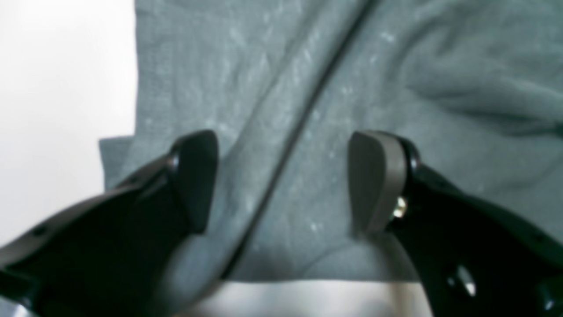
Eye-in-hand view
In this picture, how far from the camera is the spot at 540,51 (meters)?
It's roughly 0.123 m from the lens.
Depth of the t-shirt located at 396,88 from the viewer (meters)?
I'd say 0.122 m.
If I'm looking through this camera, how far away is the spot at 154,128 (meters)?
0.125 m.
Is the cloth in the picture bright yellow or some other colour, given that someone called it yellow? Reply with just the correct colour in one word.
Grey
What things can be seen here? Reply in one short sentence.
A wrinkled piece of fabric on a white surface, with two dark gripper fingers in front of it.
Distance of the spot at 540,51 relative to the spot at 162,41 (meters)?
They're about 0.200 m apart.
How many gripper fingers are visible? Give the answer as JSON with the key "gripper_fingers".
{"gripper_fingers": 2}
